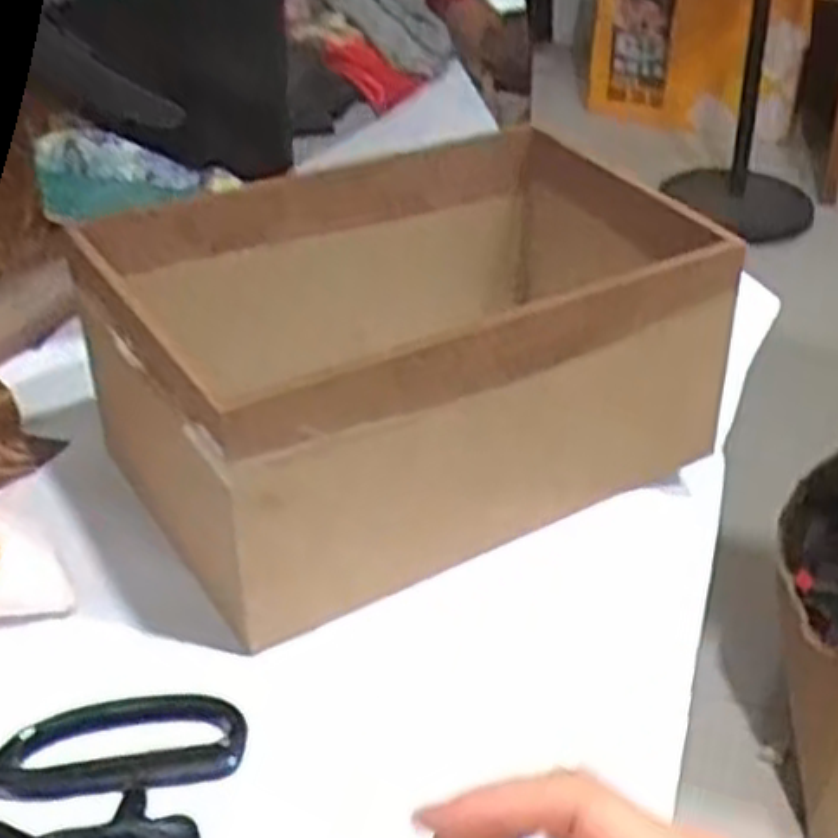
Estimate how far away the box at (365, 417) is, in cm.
58.2
